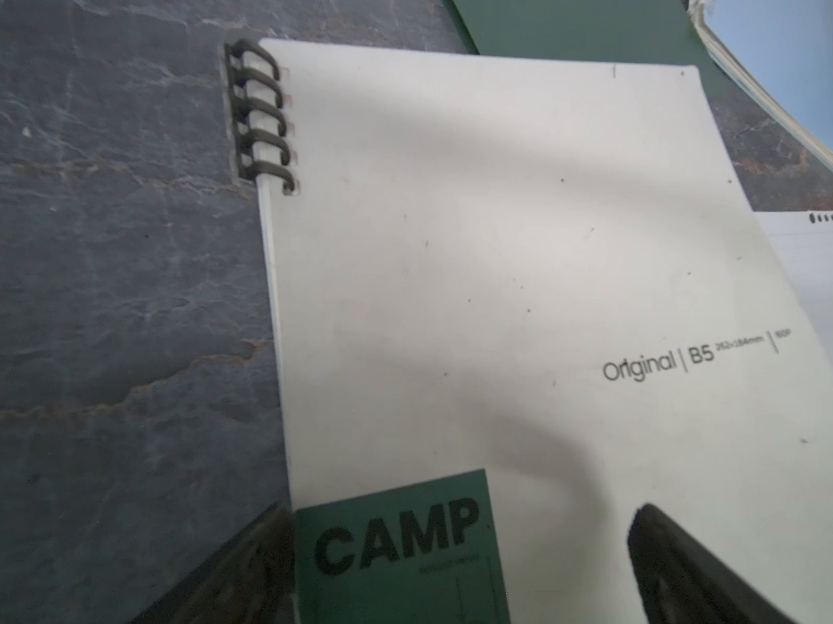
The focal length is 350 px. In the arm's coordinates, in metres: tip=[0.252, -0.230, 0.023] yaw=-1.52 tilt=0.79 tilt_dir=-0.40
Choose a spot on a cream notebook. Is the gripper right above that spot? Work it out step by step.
Cream notebook: at (539, 316)
Going straight down, the gripper lands at: (441, 498)
Offset right in the image ≈ 0.034 m
Offset up in the image ≈ 0.056 m
Image right, in the arm's axes = (cos(yaw), sin(yaw)) = (cos(-1.52), sin(-1.52)) = (0.051, -0.999)
Image up, in the arm's axes = (-sin(yaw), cos(yaw)) = (0.999, 0.051)
Move = offset right · image right + offset up · image up = 0.034 · (0.051, -0.999) + 0.056 · (0.999, 0.051) = (0.058, -0.031) m
Target = tip + move = (0.252, -0.230) + (0.058, -0.031) = (0.310, -0.261) m
Length of the move = √(0.058² + (-0.031)²) = 0.066 m
Lined up (within 0.02 m)? 0.066 ≥ 0.02, so no
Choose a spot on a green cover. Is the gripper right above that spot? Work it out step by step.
Green cover: at (396, 551)
Going straight down, the gripper lands at: (441, 498)
Offset right in the image ≈ -0.014 m
Offset up in the image ≈ -0.012 m
Image right, in the arm's axes = (cos(yaw), sin(yaw)) = (cos(-1.52), sin(-1.52)) = (0.051, -0.999)
Image up, in the arm's axes = (-sin(yaw), cos(yaw)) = (0.999, 0.051)
Move = offset right · image right + offset up · image up = -0.014 · (0.051, -0.999) + (-0.012) · (0.999, 0.051) = (-0.013, 0.013) m
Target = tip + move = (0.252, -0.230) + (-0.013, 0.013) = (0.239, -0.217) m
Length of the move = √((-0.013)² + 0.013²) = 0.018 m
Lined up (within 0.02 m)? 0.018 < 0.02, so yes
